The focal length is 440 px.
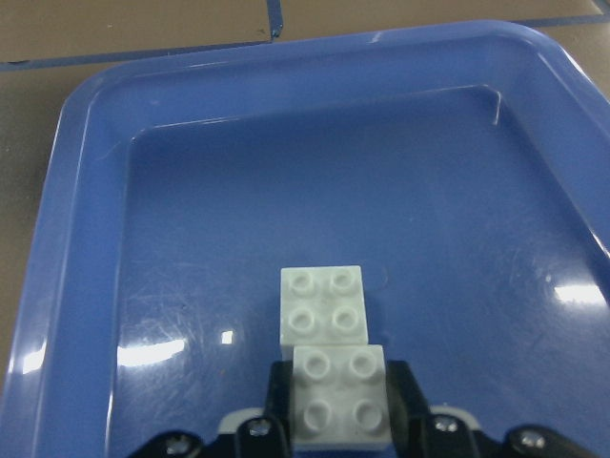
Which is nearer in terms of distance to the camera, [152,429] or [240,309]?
[152,429]

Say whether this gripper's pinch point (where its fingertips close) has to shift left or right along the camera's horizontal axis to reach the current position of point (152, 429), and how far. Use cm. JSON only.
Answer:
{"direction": "left", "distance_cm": 6.8}

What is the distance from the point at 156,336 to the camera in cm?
18.2

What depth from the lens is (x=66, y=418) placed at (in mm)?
148

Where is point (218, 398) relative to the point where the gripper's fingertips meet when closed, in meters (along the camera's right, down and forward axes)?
(-0.045, 0.006, 0.007)

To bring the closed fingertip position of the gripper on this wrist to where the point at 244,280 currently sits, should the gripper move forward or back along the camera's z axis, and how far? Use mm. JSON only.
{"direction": "forward", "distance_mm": 36}

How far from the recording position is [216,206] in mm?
220

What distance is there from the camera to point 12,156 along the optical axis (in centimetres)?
24.6

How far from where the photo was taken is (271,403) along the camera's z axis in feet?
0.434

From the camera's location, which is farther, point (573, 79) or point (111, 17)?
point (111, 17)

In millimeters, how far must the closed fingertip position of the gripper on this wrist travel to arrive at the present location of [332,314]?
26

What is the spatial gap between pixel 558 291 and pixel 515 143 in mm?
89

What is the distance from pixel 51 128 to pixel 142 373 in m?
0.167

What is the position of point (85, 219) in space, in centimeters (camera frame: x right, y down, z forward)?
(-9.5, -0.4, 19.0)

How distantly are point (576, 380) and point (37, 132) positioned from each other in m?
0.297

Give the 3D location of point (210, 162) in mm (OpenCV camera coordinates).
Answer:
(-52, -36, 237)

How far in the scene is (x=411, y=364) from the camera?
0.568 ft

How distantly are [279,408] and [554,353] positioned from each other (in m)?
0.114

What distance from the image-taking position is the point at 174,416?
0.164 meters

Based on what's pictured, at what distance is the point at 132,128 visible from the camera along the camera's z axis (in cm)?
24.6

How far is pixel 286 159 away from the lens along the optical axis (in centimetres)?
23.7

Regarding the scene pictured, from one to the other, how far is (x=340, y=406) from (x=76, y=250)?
12.0 cm

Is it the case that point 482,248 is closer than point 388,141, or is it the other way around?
point 482,248

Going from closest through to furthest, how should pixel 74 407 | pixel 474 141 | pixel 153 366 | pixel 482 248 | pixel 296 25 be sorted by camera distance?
pixel 74 407 → pixel 153 366 → pixel 482 248 → pixel 474 141 → pixel 296 25

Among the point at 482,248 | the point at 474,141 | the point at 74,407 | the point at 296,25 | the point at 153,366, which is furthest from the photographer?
the point at 296,25

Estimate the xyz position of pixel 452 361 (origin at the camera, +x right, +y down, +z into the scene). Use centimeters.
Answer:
(5.7, 5.2, 17.3)

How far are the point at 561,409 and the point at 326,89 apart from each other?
0.633 feet
